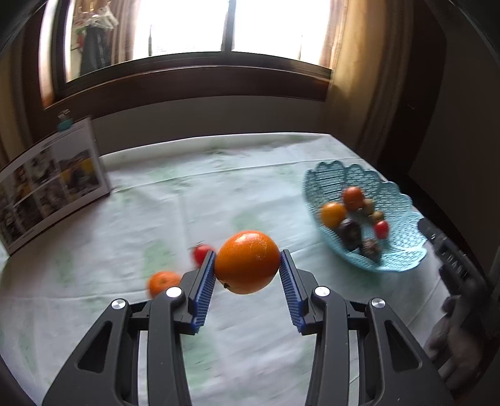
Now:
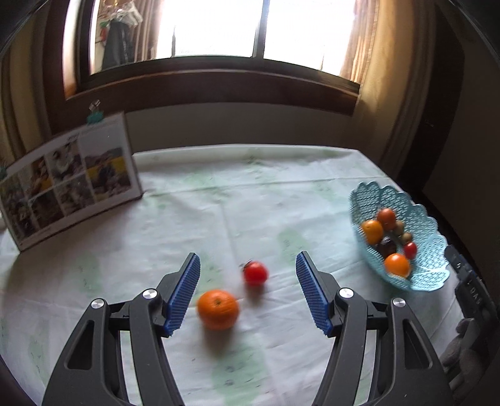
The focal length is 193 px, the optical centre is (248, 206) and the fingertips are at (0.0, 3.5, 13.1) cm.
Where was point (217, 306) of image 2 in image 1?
[161, 285]
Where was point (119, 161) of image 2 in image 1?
[87, 162]
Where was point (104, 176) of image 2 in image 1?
[76, 177]
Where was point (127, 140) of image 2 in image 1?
[93, 143]
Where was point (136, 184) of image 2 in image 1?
[104, 182]
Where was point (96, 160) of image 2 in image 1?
[68, 163]
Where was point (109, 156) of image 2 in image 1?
[79, 159]
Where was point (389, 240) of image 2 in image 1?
[353, 219]
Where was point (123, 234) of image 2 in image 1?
[93, 228]
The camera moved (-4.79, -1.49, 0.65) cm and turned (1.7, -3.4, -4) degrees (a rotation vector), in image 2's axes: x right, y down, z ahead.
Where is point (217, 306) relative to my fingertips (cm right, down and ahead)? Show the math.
Same point in image 1: (161, 285)
Lens distortion: too large to triangulate
Depth ≈ 15.1 cm
Right of the camera ≈ -2.7 cm
Down from the camera ≈ 8.8 cm
Offset = (right, down, depth) - fingertips = (-2.7, 8.8, 15.1) - (0.0, 3.5, 13.1) = (-2.7, 5.3, 2.0) cm
If I closed now, would that point be between the fingertips? no
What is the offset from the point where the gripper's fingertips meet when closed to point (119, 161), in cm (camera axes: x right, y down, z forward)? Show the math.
Same point in image 1: (87, 162)
Lens distortion: too large to triangulate
Depth ≈ 24.3 cm
Right of the camera ≈ -19.9 cm
Down from the camera ≈ -7.0 cm
Offset = (right, down, depth) - fingertips = (-19.9, -7.0, 24.3) - (0.0, 3.5, 13.1) = (-19.9, -10.5, 11.2) cm
If I closed now, would that point be between the fingertips? no
